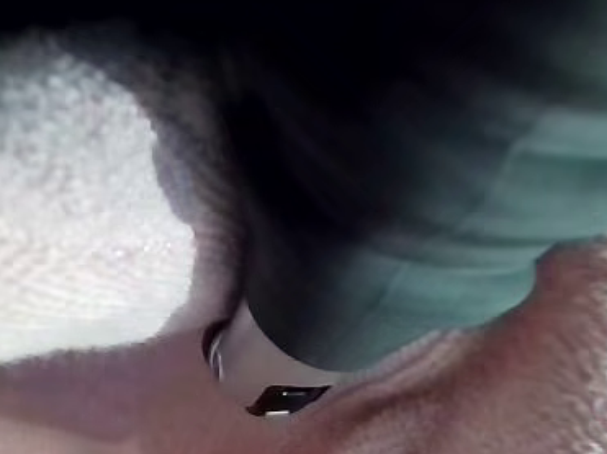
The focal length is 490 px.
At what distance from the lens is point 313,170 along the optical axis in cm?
7.0

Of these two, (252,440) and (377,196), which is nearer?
(377,196)

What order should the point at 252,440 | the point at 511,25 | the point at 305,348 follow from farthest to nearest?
the point at 252,440, the point at 305,348, the point at 511,25

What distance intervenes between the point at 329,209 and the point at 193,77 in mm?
31

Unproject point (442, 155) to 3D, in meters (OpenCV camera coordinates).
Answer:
(0.017, -0.008, 0.062)

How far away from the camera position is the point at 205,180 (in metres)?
0.081

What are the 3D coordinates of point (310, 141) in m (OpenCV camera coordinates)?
(0.001, -0.011, 0.069)

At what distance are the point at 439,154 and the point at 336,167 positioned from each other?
13 millimetres

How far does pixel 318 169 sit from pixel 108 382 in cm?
8.3

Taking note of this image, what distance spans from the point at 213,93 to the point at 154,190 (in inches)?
0.69

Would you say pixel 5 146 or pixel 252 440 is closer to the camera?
pixel 5 146

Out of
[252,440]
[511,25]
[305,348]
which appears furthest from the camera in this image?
[252,440]

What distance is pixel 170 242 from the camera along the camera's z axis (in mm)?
81

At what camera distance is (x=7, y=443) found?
0.346 ft

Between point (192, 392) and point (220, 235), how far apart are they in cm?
5.6

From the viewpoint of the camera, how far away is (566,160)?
0.065m

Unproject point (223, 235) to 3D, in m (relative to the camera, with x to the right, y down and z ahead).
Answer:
(-0.013, 0.002, 0.081)

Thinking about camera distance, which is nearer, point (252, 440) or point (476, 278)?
point (476, 278)

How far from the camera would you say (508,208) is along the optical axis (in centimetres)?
6.6

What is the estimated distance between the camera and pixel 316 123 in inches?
2.65

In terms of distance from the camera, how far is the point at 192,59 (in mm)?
80

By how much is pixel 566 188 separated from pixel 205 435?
3.72 inches

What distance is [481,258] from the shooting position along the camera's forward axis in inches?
2.89
